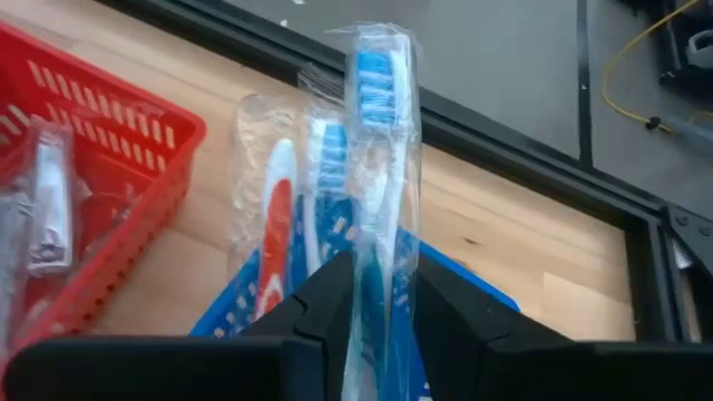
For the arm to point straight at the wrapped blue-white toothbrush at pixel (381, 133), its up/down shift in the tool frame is 3.7 cm up.
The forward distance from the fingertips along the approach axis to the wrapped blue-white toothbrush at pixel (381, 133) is 1.6 cm.
